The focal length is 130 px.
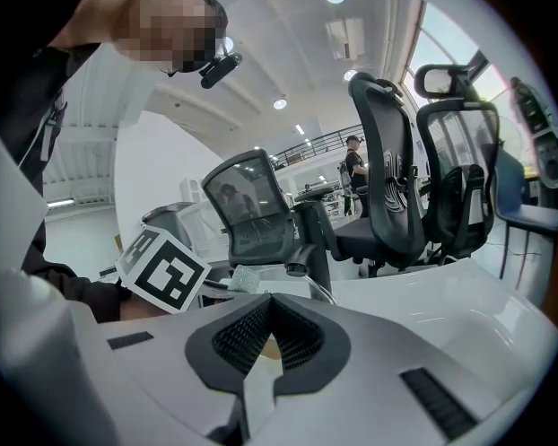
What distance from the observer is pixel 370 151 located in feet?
1.233

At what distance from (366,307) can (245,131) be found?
21.734ft

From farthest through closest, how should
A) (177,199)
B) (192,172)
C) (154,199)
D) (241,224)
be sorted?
(192,172) > (177,199) > (154,199) > (241,224)

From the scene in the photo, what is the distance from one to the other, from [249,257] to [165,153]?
275.0 centimetres

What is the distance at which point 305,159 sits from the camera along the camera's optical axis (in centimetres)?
527.8

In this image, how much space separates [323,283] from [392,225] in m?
0.377

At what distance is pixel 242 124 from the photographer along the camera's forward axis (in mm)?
4979

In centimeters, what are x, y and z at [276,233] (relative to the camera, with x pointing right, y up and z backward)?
(-1.2, -5.7, -71.5)

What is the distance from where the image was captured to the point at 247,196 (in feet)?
2.300

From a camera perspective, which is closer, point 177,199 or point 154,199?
point 154,199

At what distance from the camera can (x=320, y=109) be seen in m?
4.370

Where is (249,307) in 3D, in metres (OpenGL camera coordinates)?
(-0.018, -0.054, -0.077)

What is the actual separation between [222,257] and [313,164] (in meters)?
5.304

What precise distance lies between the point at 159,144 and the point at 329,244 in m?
3.132

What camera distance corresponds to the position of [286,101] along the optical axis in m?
4.278

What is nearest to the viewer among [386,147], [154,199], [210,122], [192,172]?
[386,147]

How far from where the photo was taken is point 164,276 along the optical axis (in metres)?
0.096

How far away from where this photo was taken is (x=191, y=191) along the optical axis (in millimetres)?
2306

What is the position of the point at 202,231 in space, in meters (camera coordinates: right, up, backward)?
(-0.630, -0.071, -1.016)

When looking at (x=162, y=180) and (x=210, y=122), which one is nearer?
(x=162, y=180)

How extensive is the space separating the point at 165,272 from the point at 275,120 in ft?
20.891

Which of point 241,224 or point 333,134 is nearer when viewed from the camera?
point 241,224

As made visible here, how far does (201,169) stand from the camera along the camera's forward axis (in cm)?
274.5
